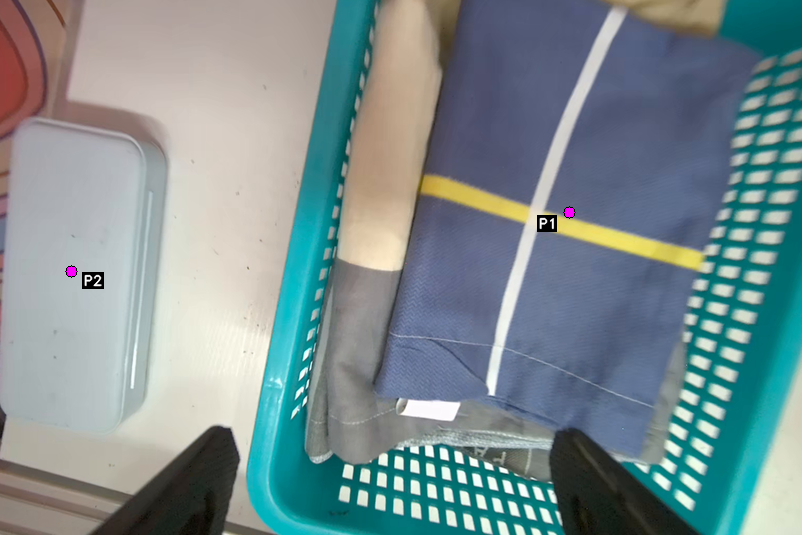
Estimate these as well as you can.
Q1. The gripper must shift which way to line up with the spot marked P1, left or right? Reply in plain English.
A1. For the spot marked P1, it's right.

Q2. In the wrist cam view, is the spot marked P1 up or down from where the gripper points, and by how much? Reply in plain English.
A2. Go 0.018 m up.

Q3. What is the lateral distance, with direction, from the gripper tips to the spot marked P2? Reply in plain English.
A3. About 0.219 m to the left, I think.

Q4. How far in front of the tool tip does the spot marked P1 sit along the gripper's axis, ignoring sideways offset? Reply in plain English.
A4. That'd be 0.118 m.

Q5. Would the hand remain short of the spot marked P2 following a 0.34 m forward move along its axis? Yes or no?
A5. No.

